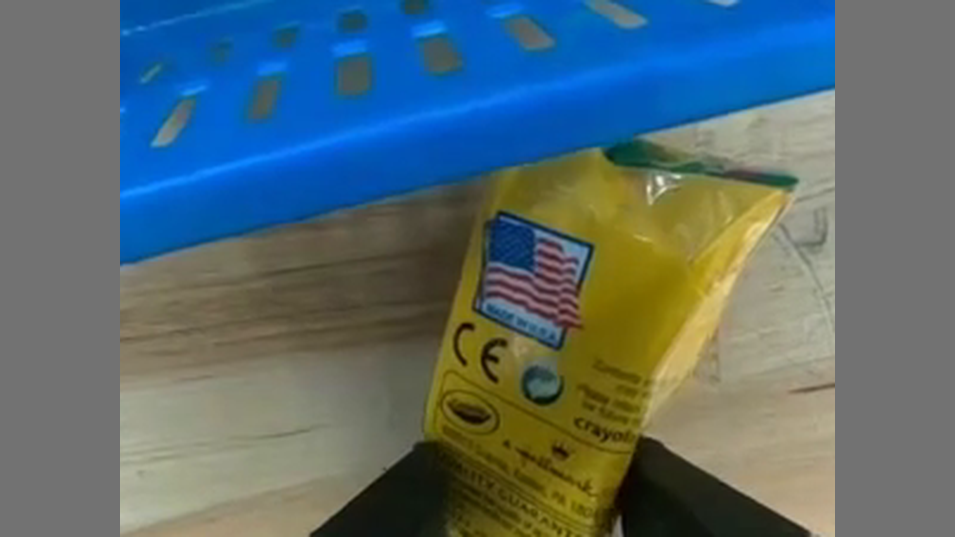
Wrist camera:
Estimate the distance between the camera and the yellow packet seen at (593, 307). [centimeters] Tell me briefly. Approximately 9.0cm.
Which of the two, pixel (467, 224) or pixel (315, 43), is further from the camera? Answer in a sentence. Pixel (467, 224) is the more distant one.
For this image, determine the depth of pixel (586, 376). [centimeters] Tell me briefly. About 9.2cm from the camera.
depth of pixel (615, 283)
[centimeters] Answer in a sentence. It's roughly 8.9cm from the lens.
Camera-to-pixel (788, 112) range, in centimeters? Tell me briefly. Maybe 10.7cm.
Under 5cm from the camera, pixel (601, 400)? nope
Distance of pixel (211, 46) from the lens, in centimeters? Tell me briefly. Roughly 8.2cm from the viewpoint.
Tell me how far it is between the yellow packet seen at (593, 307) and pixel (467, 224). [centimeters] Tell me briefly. About 2.5cm.
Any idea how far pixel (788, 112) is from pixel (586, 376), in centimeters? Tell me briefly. Estimated: 4.8cm.
